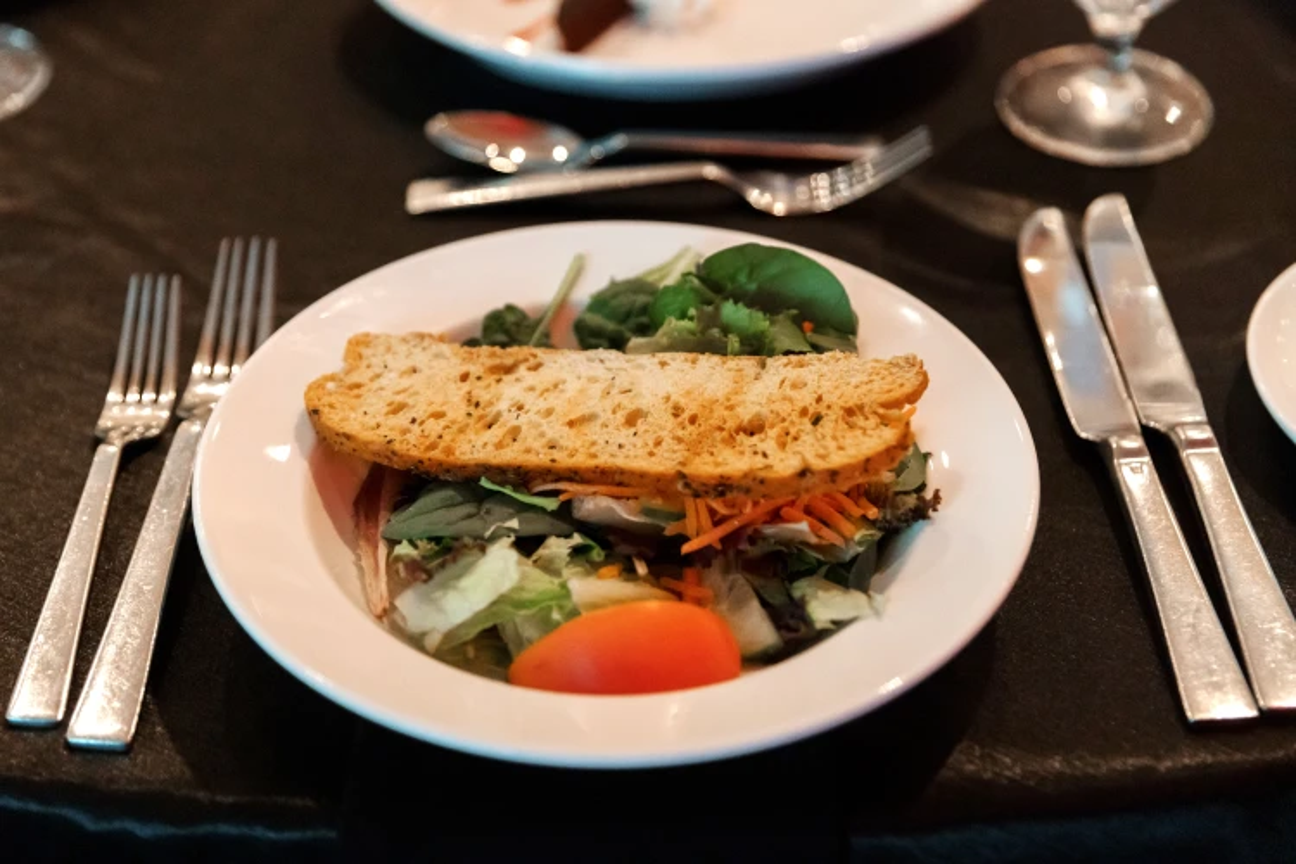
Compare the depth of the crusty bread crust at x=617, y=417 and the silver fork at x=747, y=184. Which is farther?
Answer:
silver fork
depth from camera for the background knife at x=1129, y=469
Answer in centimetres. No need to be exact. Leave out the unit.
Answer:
46
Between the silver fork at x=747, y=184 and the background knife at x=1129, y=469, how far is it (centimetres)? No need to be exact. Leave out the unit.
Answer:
22
